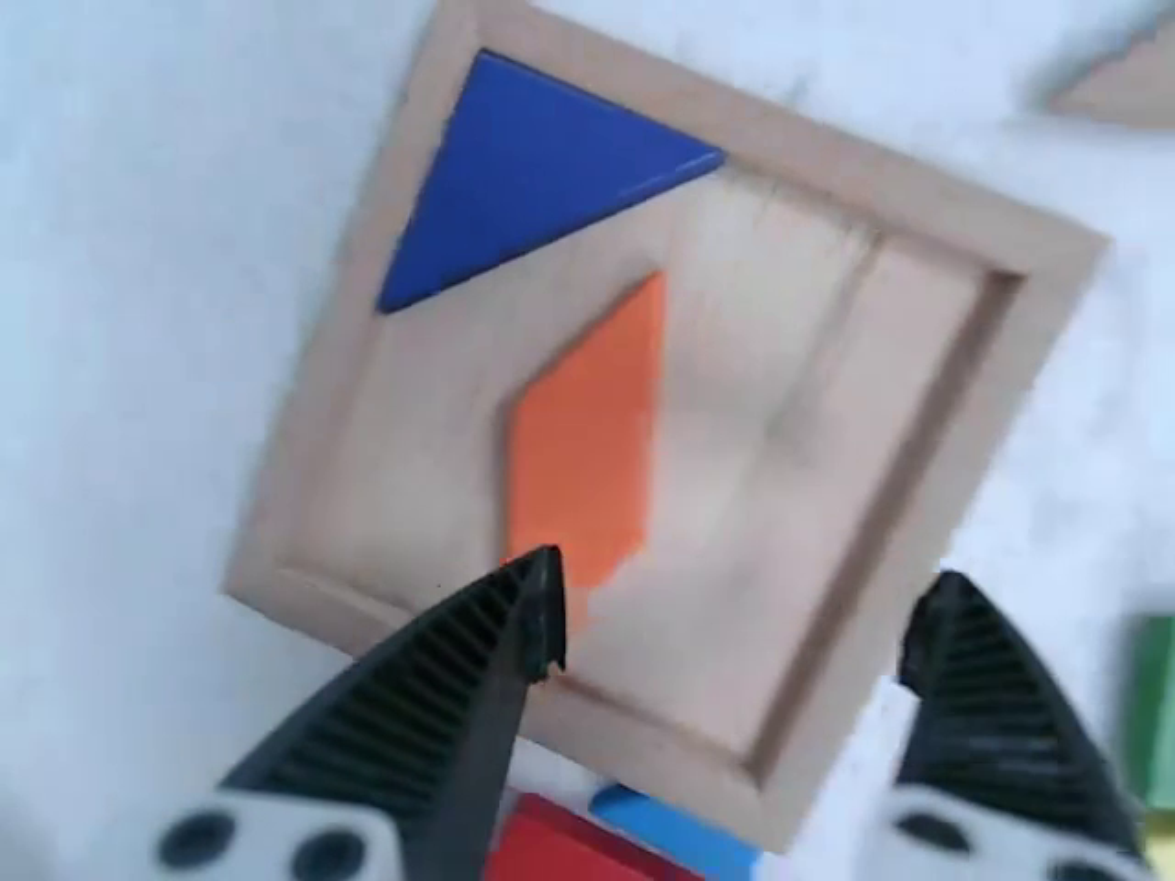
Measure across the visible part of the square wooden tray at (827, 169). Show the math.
Physical size ≈ 13.0 cm
Edges: (337, 268), (943, 548)
Size in pixels = √((943 - 337)² + (548 - 268)²) = 668 px
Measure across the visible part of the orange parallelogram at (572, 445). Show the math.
Physical size ≈ 2.9 cm
Edges: (506, 440), (652, 453)
Size in pixels = √((652 - 506)² + (453 - 440)²) = 147 px
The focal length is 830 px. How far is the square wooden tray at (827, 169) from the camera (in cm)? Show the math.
Distance = focal length × physical size / size in pixels = 830 × 13.0 / 668 = 16.2 cm
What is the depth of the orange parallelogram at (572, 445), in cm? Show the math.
Distance = focal length × physical size / size in pixels = 830 × 2.9 / 147 = 16.4 cm
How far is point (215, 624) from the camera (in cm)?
18.4
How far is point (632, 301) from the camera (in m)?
0.155
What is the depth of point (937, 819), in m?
0.077
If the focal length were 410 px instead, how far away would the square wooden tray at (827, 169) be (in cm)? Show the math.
Distance = focal length × physical size / size in pixels = 410 × 13.0 / 668 = 8.0 cm
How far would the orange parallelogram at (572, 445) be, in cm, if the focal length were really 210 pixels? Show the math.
Distance = focal length × physical size / size in pixels = 210 × 2.9 / 147 = 4.1 cm
